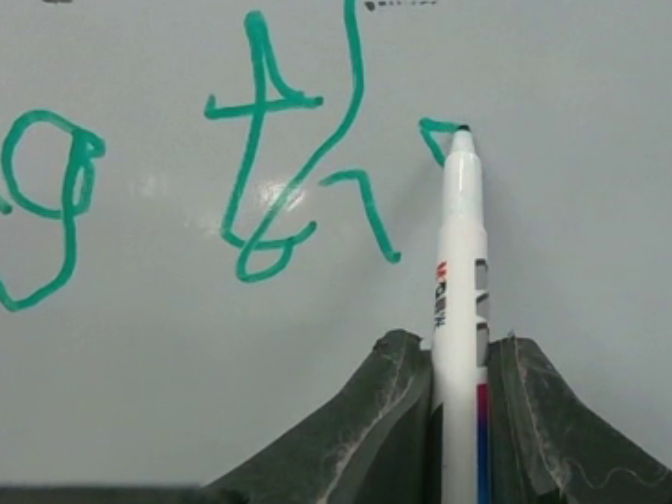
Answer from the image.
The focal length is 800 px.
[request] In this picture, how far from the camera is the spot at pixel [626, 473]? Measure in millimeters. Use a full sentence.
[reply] Relative to the camera, the spot at pixel [626, 473] sits at a depth of 76 millimeters.
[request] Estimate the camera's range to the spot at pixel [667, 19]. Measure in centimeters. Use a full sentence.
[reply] From where the picture was taken, the spot at pixel [667, 19] is about 16.0 centimeters away.
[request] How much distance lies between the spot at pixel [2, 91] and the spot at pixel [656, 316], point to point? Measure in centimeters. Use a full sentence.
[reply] The spot at pixel [656, 316] lies at a distance from the spot at pixel [2, 91] of about 15.6 centimeters.
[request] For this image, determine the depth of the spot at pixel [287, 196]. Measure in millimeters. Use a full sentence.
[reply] Measured from the camera, the spot at pixel [287, 196] is 185 millimeters away.
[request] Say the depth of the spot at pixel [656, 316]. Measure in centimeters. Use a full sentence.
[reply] The spot at pixel [656, 316] sits 18.8 centimeters from the camera.
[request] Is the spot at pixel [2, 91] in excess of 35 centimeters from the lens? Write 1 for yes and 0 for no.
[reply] 0
